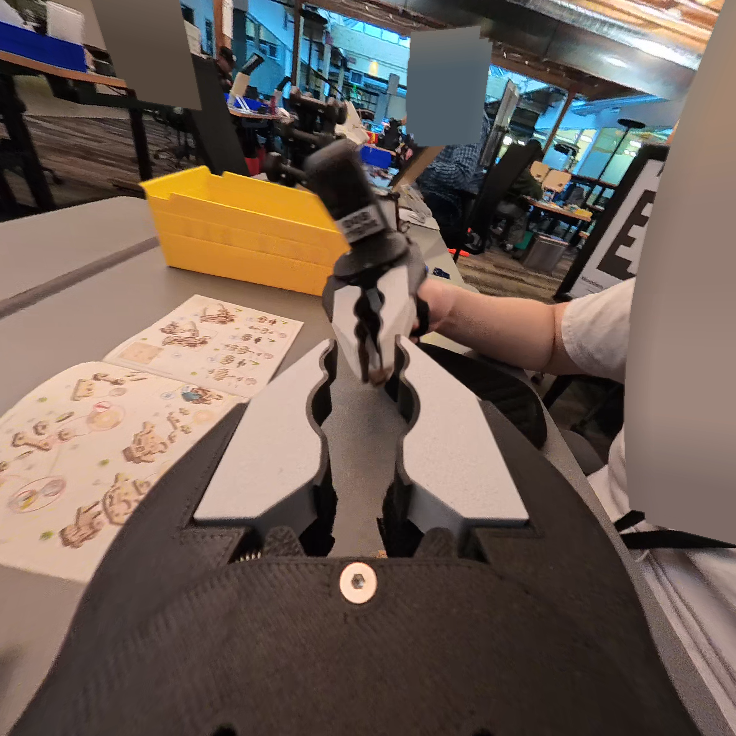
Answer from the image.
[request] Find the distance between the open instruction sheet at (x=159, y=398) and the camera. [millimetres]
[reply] Roughly 240 mm.
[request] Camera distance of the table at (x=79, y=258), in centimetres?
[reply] Roughly 39.8 cm.
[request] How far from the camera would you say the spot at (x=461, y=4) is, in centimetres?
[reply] Roughly 431.5 cm.
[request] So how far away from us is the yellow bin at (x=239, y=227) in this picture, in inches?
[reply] Roughly 15.8 in.
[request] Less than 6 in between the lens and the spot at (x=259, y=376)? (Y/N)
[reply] N.
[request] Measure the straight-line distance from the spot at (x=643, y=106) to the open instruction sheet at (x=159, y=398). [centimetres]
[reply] Roughly 761.4 cm.
